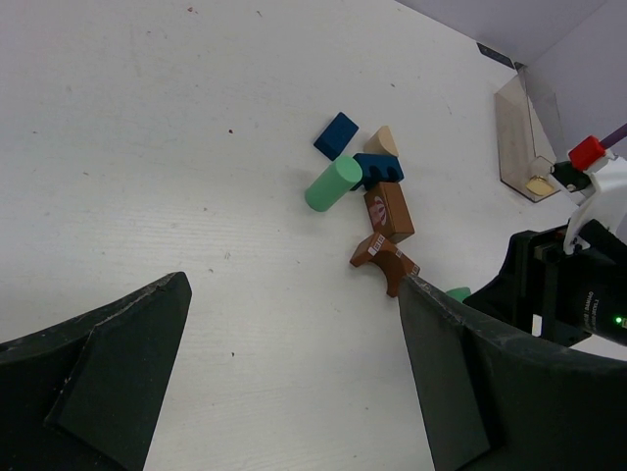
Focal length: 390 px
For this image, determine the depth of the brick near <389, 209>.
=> 16in
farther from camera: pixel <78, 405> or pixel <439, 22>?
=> pixel <439, 22>
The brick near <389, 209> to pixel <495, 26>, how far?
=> 23in
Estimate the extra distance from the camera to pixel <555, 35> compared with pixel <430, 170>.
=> 11in
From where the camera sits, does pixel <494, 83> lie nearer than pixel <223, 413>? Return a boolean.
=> false
